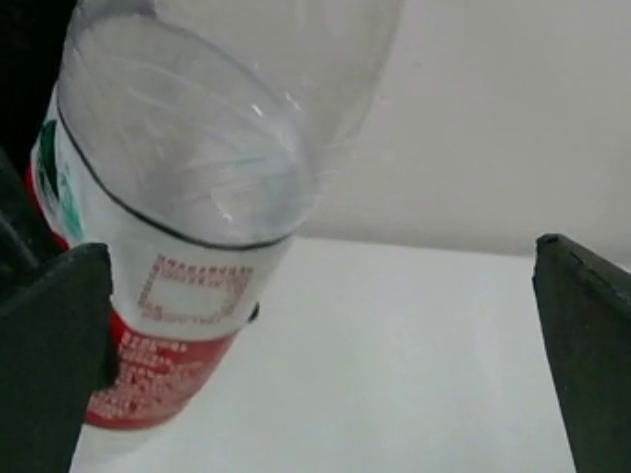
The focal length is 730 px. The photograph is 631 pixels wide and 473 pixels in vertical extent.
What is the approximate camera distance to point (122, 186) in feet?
0.549

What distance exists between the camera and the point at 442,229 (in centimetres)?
83.4

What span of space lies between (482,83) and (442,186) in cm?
12.7

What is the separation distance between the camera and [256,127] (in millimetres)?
162

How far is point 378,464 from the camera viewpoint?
59.0 cm

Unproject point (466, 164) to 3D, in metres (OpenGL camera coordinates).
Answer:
(0.165, 0.079, -0.788)

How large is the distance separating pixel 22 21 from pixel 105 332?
0.114 m

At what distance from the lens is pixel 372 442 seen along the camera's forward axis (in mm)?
607

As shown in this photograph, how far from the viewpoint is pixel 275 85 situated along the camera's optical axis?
159mm

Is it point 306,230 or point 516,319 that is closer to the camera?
point 516,319

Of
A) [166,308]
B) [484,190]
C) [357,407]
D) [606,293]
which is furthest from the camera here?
[484,190]

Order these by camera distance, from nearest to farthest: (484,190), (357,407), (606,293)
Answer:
(606,293)
(357,407)
(484,190)

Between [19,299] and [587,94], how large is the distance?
723mm

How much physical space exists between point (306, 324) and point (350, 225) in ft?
0.543

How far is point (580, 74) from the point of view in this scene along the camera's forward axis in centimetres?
72.6

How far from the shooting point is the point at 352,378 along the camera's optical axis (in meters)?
0.661

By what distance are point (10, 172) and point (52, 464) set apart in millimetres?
86

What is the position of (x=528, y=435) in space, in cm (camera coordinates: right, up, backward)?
(17.9, -16.5, -62.0)

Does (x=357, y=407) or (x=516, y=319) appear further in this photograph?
(x=516, y=319)

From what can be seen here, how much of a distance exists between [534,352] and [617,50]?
1.030 feet

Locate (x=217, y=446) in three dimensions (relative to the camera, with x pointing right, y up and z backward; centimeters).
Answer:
(-7.6, -16.4, -59.7)

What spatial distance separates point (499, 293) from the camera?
0.766 meters

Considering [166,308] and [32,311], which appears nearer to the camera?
[32,311]
